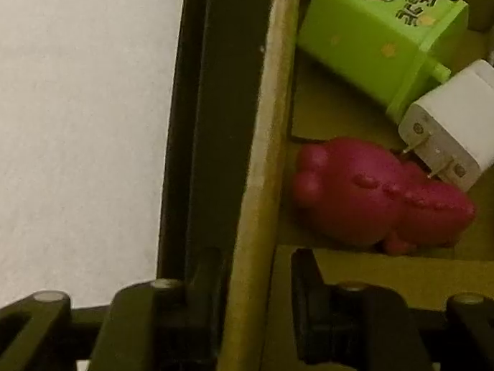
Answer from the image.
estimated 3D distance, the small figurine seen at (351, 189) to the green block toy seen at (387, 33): 2 in
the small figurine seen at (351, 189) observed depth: 7 in
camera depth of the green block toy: 7 in
